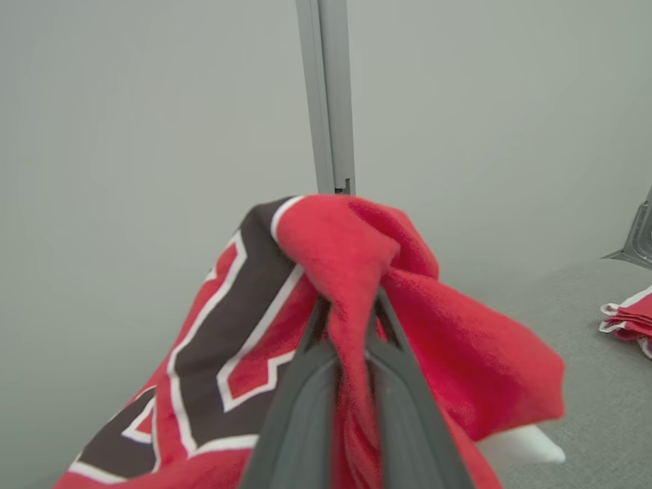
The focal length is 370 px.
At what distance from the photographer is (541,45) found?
0.620 metres

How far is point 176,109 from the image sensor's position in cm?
45.6

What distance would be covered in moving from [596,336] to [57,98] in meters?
0.700

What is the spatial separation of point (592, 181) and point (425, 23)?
0.614 meters

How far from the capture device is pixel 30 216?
0.443 m

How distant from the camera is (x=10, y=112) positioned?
1.295ft

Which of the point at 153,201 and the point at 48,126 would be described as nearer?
the point at 48,126

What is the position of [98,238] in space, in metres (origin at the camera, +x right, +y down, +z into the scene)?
(-0.276, -0.007, 0.484)

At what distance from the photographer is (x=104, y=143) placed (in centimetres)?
44.2

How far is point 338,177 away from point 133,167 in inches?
11.05

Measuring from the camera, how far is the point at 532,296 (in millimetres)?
554

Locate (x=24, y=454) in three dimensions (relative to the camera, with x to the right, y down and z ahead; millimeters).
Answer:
(-434, 303, 564)

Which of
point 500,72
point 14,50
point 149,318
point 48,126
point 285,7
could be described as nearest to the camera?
point 14,50

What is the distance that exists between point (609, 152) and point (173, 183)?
932 millimetres

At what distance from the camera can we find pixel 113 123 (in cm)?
43.7

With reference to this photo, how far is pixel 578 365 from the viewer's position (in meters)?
0.427

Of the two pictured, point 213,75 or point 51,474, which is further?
point 51,474

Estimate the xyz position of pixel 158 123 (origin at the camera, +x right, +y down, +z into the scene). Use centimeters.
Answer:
(-19.4, -14.2, 45.6)

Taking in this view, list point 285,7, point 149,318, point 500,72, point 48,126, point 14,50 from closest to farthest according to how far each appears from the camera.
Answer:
point 14,50
point 48,126
point 285,7
point 149,318
point 500,72

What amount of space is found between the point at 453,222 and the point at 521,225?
0.210 m

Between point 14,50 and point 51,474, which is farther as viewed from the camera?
point 51,474

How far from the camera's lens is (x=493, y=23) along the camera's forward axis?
0.570 metres
